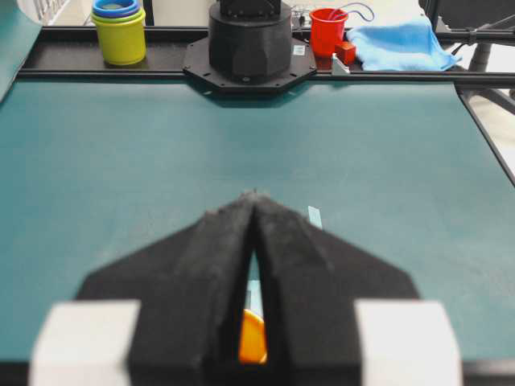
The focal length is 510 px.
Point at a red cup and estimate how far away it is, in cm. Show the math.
Position in the image: (327, 31)
Endpoints: (311, 32), (343, 32)
Size in the image = 343 - 311 = 32 px
Real size: about 4.7 cm
Distance from the camera = focal length * real size / size in the image = 510 * 4.7 / 32 = 74.9 cm
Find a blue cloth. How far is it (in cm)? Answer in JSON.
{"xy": [398, 44], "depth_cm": 79.4}
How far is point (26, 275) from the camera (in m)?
0.440
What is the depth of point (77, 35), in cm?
84.2
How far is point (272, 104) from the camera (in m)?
0.682
